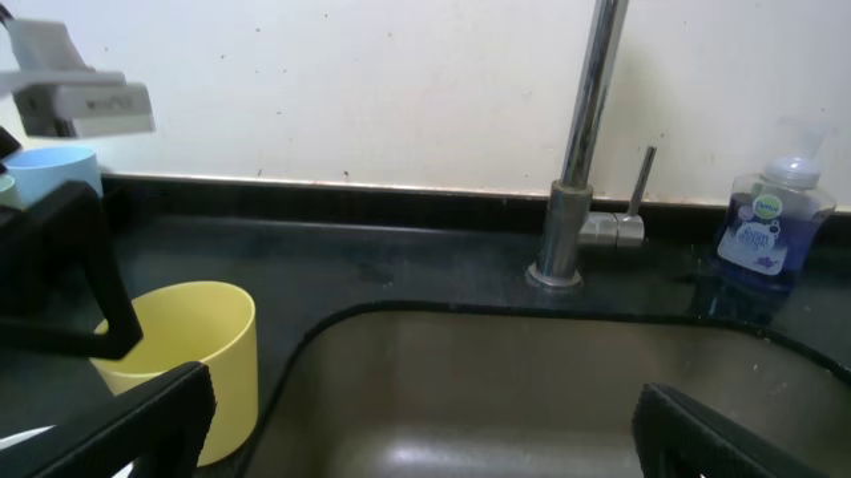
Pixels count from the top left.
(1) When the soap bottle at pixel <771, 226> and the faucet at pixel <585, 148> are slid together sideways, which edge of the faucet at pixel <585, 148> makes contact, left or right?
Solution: right
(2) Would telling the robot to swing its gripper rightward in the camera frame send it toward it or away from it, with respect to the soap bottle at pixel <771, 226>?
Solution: toward it
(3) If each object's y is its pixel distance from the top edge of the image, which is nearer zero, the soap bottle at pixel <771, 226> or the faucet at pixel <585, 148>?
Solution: the faucet
